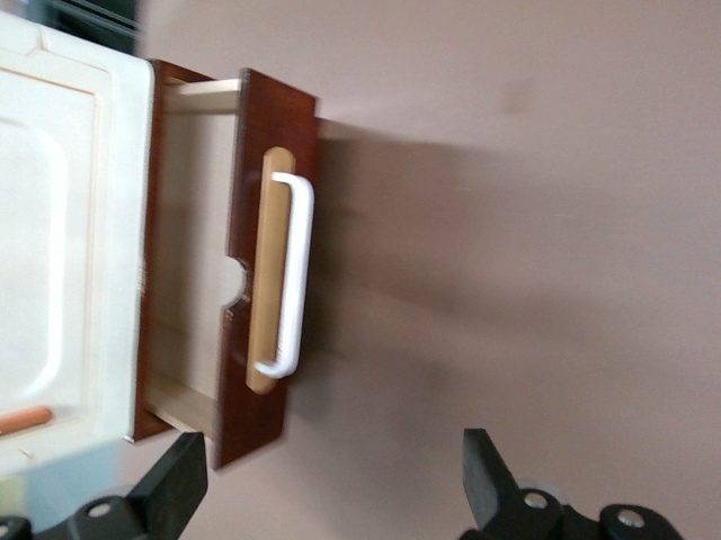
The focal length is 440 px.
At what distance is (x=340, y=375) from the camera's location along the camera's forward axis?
518 mm

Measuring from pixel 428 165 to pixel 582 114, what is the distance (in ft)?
0.461

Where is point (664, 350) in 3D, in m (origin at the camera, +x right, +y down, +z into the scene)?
(0.227, 0.056, 0.327)

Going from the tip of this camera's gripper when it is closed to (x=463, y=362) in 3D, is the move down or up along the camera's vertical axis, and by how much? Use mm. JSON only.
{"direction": "down", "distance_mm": 32}

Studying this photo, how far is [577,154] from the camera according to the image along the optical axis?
35.2 centimetres

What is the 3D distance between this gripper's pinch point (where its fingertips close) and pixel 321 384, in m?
0.384

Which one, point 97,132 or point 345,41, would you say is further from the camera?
point 345,41

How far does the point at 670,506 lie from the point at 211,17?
75.1 cm

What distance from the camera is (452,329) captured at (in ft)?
1.406

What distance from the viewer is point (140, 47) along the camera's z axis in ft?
2.364

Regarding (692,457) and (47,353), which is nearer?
(692,457)

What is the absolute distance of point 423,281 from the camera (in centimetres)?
44.3

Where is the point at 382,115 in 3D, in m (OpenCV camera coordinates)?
(0.020, -0.168, 0.456)

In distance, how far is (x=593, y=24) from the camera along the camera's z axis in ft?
1.108

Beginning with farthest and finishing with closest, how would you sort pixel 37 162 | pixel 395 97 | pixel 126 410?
1. pixel 395 97
2. pixel 126 410
3. pixel 37 162

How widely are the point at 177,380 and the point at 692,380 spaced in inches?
17.66

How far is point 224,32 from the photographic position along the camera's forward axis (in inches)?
23.32

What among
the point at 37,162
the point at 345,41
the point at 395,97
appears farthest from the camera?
the point at 345,41

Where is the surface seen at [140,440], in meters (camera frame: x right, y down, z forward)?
(-0.212, 0.157, 0.413)

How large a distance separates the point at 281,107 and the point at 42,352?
0.269 m

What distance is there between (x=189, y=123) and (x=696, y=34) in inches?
15.63

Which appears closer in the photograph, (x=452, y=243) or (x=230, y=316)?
(x=230, y=316)

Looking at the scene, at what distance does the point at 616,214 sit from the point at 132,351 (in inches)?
16.82

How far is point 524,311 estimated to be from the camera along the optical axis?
0.386 metres

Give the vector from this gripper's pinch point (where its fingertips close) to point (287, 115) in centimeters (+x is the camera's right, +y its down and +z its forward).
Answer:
(-4.8, -18.1, 18.4)

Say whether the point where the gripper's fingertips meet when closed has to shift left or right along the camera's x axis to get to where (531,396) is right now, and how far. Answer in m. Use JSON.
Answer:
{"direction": "right", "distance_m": 0.161}

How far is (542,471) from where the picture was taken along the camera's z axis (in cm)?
38.7
